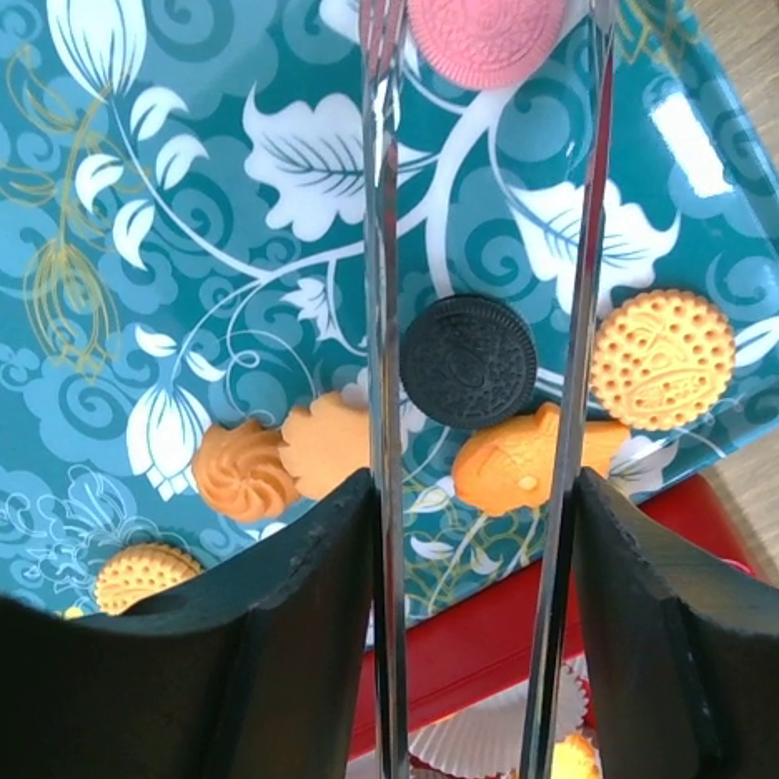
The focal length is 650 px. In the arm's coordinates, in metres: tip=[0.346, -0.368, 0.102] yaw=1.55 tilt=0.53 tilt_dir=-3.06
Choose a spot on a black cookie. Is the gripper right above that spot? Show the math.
Black cookie: pixel (466, 357)
Going straight down, the gripper lands at: (488, 383)
Error right in the picture ~ -0.007 m
Error up in the picture ~ 0.009 m
Picture right, in the arm's axes = (cos(yaw), sin(yaw)) = (cos(1.55), sin(1.55)) = (0.021, 1.000)
Picture up, in the arm's axes = (-sin(yaw), cos(yaw)) = (-1.000, 0.021)
Move = error right * picture right + error up * picture up = -0.007 * (0.021, 1.000) + 0.009 * (-1.000, 0.021) = (-0.009, -0.007) m
Goal = tip + move = (0.346, -0.368) + (-0.009, -0.007) = (0.337, -0.375) m
Distance to move = sqrt((-0.009)**2 + (-0.007)**2) = 0.011 m
Lined up (within 0.02 m)? 0.011 < 0.02, so yes
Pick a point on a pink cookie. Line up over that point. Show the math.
Pink cookie: pixel (481, 42)
Going straight down, the gripper lands at: (488, 383)
Error right in the picture ~ -0.002 m
Error up in the picture ~ 0.101 m
Picture right, in the arm's axes = (cos(yaw), sin(yaw)) = (cos(1.55), sin(1.55)) = (0.021, 1.000)
Picture up, in the arm's axes = (-sin(yaw), cos(yaw)) = (-1.000, 0.021)
Move = error right * picture right + error up * picture up = -0.002 * (0.021, 1.000) + 0.101 * (-1.000, 0.021) = (-0.101, 0.000) m
Goal = tip + move = (0.346, -0.368) + (-0.101, 0.000) = (0.245, -0.368) m
Distance to move = sqrt((-0.101)**2 + 0.000**2) = 0.101 m
Lined up already (within 0.02 m)? 0.101 >= 0.02, so no
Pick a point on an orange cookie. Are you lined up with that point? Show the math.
Orange cookie: pixel (663, 362)
Going straight down, the gripper lands at: (488, 383)
Error right in the picture ~ 0.057 m
Error up in the picture ~ 0.008 m
Picture right, in the arm's axes = (cos(yaw), sin(yaw)) = (cos(1.55), sin(1.55)) = (0.021, 1.000)
Picture up, in the arm's axes = (-sin(yaw), cos(yaw)) = (-1.000, 0.021)
Move = error right * picture right + error up * picture up = 0.057 * (0.021, 1.000) + 0.008 * (-1.000, 0.021) = (-0.007, 0.057) m
Goal = tip + move = (0.346, -0.368) + (-0.007, 0.057) = (0.339, -0.311) m
Distance to move = sqrt((-0.007)**2 + 0.057**2) = 0.057 m
Lined up (within 0.02 m)? 0.057 >= 0.02, so no
